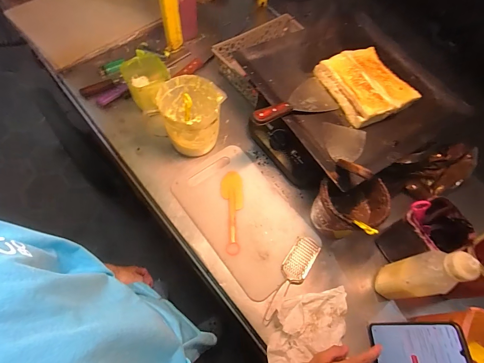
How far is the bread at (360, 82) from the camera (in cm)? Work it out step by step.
Edge pixels: (341, 51), (388, 116)
Physical size ≈ 17.7 cm
Size in pixels = √((388 - 341)² + (116 - 51)²) = 80 px
Focal length ≈ 290 px
Depth = focal length · physical size / size in pixels = 290 · 17.7 / 80 = 64.2 cm
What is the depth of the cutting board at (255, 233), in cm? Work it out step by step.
Edge pixels: (184, 172), (283, 283)
Physical size ≈ 33.3 cm
Size in pixels = √((283 - 184)² + (283 - 172)²) = 149 px
Depth = focal length · physical size / size in pixels = 290 · 33.3 / 149 = 64.8 cm
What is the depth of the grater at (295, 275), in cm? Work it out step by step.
Edge pixels: (311, 238), (264, 324)
Physical size ≈ 20.1 cm
Size in pixels = √((311 - 264)² + (324 - 238)²) = 98 px
Depth = focal length · physical size / size in pixels = 290 · 20.1 / 98 = 59.5 cm
